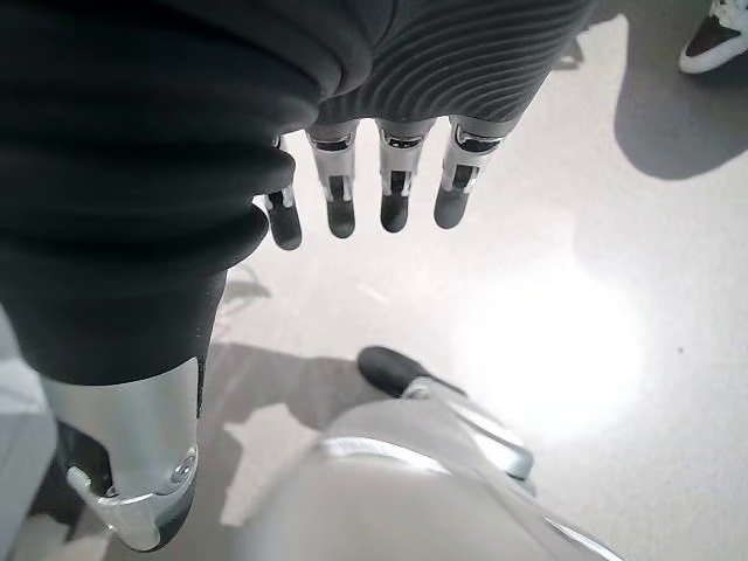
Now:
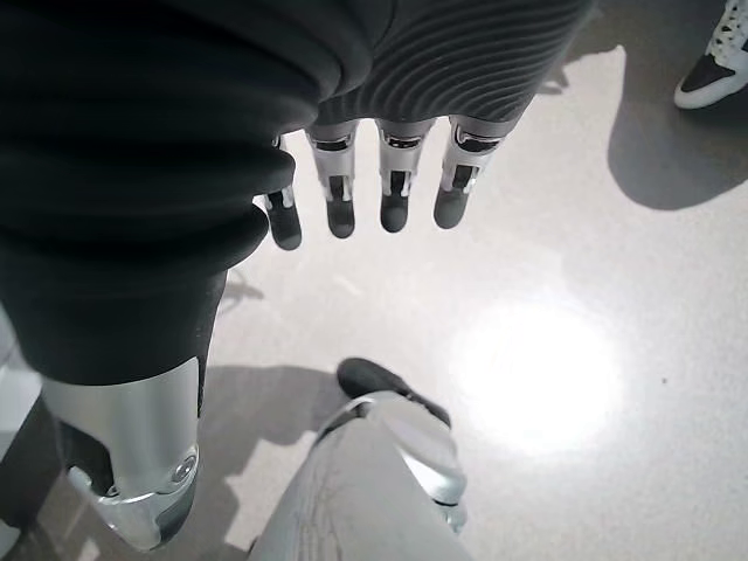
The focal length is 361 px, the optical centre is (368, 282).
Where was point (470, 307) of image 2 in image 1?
[483, 290]
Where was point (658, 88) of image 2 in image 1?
[662, 54]
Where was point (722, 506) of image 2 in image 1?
[743, 469]
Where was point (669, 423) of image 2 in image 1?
[686, 392]
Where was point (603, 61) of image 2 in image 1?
[606, 31]
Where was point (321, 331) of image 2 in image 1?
[338, 322]
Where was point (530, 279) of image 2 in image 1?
[541, 259]
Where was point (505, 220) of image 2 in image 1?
[513, 201]
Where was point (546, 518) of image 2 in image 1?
[568, 489]
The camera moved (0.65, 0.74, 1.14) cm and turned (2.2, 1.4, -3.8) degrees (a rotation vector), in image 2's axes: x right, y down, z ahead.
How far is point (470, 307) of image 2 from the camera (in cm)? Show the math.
Match in image 1: (483, 290)
Lens distortion: small
Without the rotation = (483, 290) rotated by (-2.2, -1.4, 3.8) degrees = (472, 311)
Parallax in y = 311 - 307 = 4 px, too small to triangulate
Depth by eye ≈ 63.6 cm
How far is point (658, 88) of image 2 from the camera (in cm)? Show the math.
Match in image 1: (662, 54)
Lens distortion: small
Without the rotation = (662, 54) rotated by (-2.2, -1.4, 3.8) degrees = (655, 96)
Parallax in y = 96 - 88 = 8 px, too small to triangulate
Depth by eye ≈ 67.2 cm
